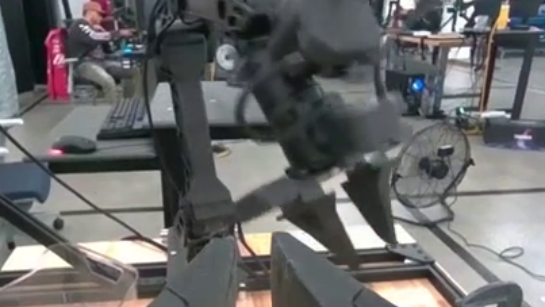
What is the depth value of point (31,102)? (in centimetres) about 465.1 cm
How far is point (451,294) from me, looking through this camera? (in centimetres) about 69.0 cm
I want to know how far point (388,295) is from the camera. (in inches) about 27.5 in
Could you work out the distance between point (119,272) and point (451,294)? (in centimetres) about 50.2 cm
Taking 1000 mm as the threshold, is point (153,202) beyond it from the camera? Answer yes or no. yes
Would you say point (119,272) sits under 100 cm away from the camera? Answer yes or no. yes
